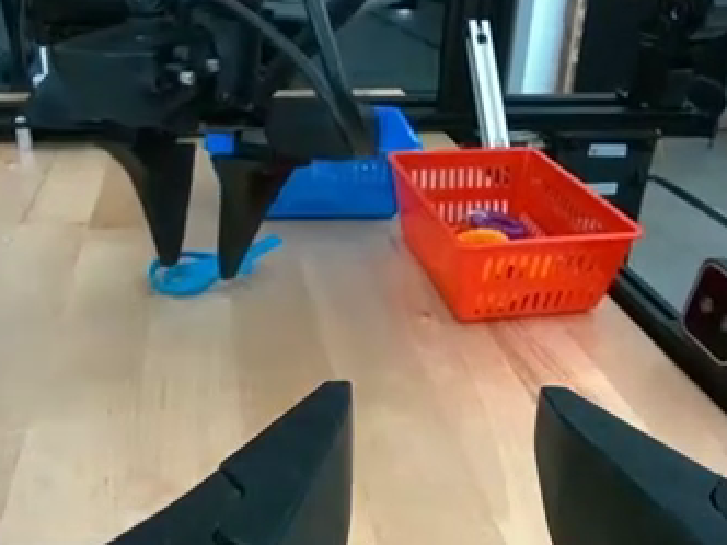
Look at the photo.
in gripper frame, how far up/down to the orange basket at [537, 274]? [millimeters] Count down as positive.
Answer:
72
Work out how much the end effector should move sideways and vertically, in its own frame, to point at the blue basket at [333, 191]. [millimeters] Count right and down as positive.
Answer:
(-40, 53)
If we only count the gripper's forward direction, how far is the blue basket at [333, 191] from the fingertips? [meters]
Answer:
0.41
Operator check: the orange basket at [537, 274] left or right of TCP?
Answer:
right
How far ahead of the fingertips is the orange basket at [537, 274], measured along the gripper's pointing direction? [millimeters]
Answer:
278
